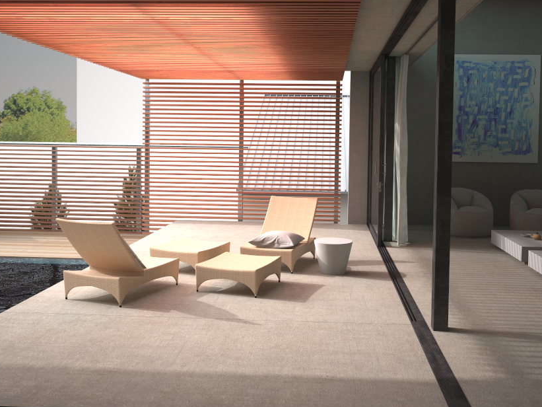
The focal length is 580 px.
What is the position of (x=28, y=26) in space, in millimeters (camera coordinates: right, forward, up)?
(-2579, 6196, 1878)

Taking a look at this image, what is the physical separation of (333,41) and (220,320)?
3427 millimetres

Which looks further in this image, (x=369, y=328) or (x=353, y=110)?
(x=353, y=110)

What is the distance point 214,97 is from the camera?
37.5 ft

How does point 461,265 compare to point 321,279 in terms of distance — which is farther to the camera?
point 461,265

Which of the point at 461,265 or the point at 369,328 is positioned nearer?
the point at 369,328

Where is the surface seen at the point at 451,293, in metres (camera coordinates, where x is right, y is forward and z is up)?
(1.93, 6.23, -0.95)

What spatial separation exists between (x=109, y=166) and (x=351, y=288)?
14.3 m

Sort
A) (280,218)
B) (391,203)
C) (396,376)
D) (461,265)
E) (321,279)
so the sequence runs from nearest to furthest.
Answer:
(396,376), (321,279), (461,265), (280,218), (391,203)

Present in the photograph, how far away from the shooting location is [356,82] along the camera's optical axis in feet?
36.4

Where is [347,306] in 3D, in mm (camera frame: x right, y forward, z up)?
(756, 5803, -1006)

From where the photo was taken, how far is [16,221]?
12161 millimetres

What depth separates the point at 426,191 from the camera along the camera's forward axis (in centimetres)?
1118

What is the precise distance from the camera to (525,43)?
10.7 m

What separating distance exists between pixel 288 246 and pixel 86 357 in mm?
3198

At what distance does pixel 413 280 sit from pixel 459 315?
1352 millimetres

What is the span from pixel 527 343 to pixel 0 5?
17.5 ft

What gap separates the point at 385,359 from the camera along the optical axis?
443 cm

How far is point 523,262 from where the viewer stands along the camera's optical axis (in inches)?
304

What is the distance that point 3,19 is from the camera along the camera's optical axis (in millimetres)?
5869

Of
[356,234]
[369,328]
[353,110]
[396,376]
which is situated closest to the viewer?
[396,376]

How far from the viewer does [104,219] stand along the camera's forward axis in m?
11.9

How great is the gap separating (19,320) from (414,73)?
8276 millimetres
